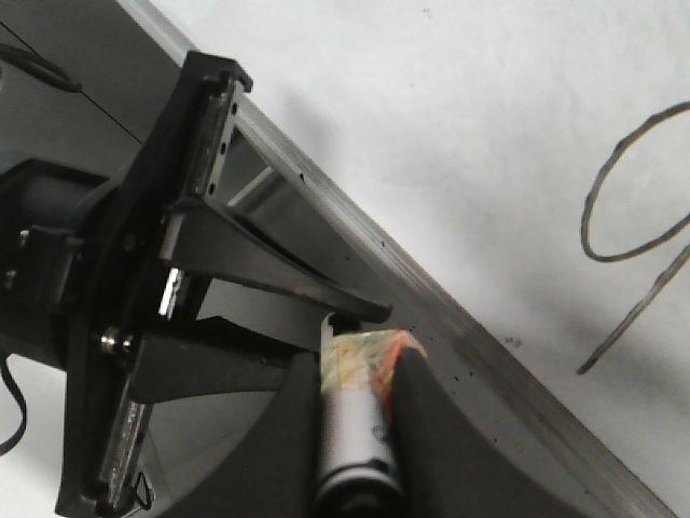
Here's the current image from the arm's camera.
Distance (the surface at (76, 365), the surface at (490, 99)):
0.16 m
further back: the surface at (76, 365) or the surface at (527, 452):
the surface at (527, 452)
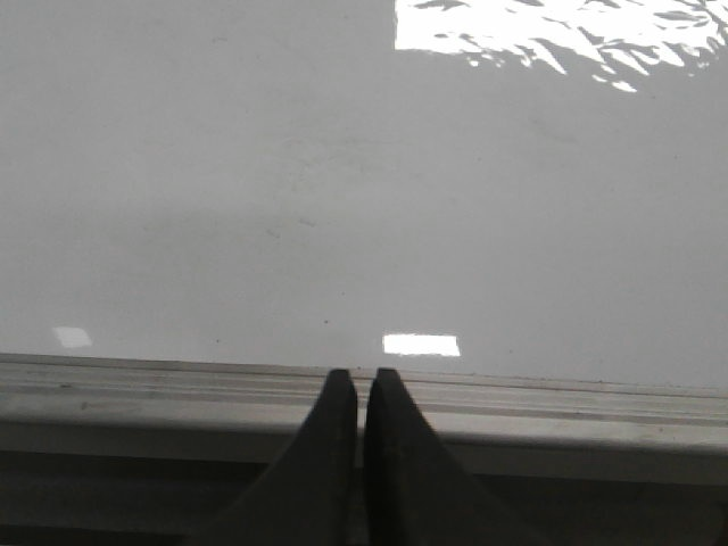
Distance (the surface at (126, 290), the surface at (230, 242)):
0.04 m
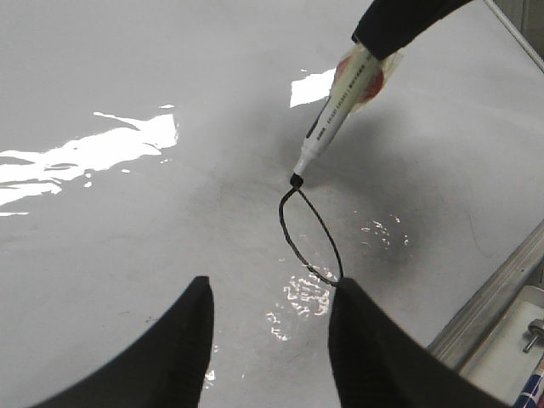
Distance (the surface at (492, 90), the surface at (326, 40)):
0.22 m
